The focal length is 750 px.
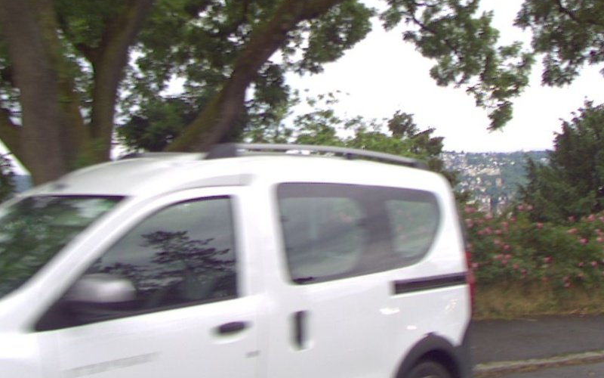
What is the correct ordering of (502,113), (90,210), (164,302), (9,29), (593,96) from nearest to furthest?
(90,210) → (164,302) → (9,29) → (502,113) → (593,96)

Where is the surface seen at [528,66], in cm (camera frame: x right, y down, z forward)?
(466, -242, 1584)

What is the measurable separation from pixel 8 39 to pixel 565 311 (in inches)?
315

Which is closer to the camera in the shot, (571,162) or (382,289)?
(382,289)

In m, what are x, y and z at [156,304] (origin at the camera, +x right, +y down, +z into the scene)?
(-0.79, 0.59, 3.97)

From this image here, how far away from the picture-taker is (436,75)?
56.3ft

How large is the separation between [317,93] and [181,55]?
13.3 meters

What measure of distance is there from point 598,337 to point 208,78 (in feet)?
26.7

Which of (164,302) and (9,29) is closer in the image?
(164,302)

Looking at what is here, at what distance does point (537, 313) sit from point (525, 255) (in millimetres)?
1064

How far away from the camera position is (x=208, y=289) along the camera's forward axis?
151 inches

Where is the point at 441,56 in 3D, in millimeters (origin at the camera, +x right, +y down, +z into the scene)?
(3062, -2814, 16857)

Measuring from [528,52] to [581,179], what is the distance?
9166 millimetres

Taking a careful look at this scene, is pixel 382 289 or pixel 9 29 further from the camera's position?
pixel 9 29

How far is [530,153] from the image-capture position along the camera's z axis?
2370 centimetres

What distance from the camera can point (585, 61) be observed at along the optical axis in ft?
47.3

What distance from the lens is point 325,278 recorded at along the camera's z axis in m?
3.92

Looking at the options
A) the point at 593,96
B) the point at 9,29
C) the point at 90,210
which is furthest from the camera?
the point at 593,96

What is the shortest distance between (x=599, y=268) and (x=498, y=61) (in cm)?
640

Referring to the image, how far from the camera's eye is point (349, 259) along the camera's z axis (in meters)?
4.21

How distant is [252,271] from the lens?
11.8 feet

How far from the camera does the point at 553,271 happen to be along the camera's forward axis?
442 inches

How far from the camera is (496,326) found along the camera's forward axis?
9.32m
